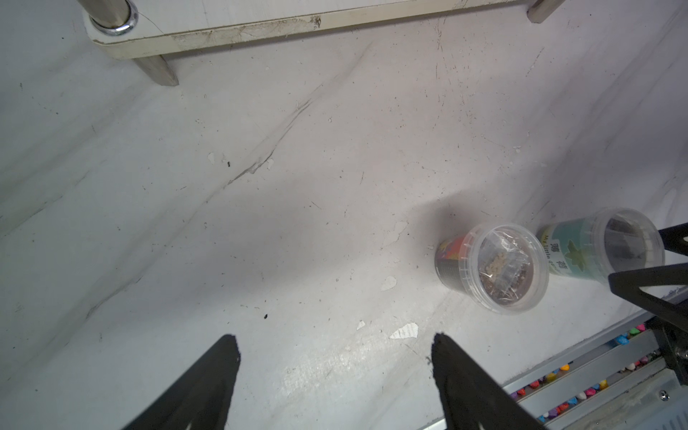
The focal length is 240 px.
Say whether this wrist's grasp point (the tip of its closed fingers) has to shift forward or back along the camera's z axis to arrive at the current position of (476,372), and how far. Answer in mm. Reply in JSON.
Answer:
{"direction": "back", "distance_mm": 22}

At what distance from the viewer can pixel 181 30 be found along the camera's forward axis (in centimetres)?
18.1

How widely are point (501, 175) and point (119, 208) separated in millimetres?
391

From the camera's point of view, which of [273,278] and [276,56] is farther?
[276,56]

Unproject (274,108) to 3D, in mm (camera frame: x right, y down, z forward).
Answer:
(-66, -100, 251)

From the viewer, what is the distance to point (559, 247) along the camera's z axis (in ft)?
0.794

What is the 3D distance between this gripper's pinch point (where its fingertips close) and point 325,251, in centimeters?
14.3

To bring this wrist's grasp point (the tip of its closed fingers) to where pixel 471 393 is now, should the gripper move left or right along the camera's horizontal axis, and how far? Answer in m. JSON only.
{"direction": "right", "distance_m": 0.039}

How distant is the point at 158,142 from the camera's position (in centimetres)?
23.0

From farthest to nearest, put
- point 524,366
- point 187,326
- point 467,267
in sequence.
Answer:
point 524,366 → point 187,326 → point 467,267

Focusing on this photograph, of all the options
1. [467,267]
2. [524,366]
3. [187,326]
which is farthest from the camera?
[524,366]

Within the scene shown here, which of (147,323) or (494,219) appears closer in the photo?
(147,323)

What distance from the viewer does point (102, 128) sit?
22.5 centimetres

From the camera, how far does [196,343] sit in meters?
0.211

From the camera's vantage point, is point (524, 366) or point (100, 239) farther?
point (524, 366)

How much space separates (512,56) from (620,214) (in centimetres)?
20.8

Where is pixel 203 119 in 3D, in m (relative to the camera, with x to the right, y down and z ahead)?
(-0.133, -0.085, 0.239)

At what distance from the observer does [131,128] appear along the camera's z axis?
0.750 feet

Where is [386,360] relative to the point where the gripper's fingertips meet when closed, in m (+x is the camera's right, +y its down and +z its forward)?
(0.045, 0.082, 0.135)

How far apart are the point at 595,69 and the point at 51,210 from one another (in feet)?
2.061

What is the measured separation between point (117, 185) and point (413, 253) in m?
0.287

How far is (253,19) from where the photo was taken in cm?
19.0

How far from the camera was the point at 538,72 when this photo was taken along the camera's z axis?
30.7 cm

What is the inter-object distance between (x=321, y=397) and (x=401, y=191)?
0.654ft

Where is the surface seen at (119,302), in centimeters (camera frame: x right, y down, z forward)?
(-18.8, 7.3, 20.7)

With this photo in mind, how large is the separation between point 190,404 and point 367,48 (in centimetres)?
31.6

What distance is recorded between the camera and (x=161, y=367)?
0.205m
